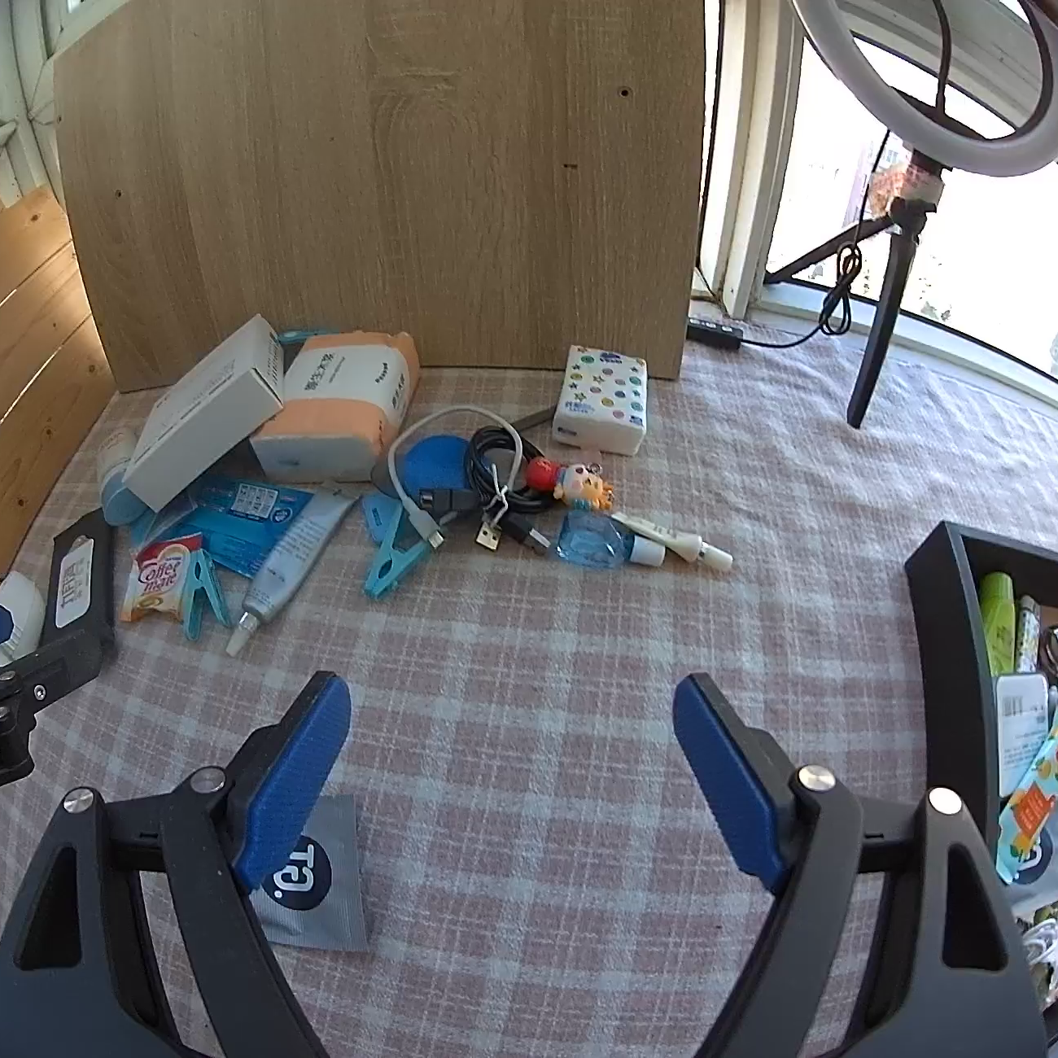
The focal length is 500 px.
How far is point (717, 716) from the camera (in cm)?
8.7
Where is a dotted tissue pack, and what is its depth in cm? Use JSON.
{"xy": [601, 409], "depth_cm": 26.3}
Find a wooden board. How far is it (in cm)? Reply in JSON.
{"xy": [478, 177], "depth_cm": 23.4}
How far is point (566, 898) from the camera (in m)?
0.155
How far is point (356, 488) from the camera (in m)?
0.270
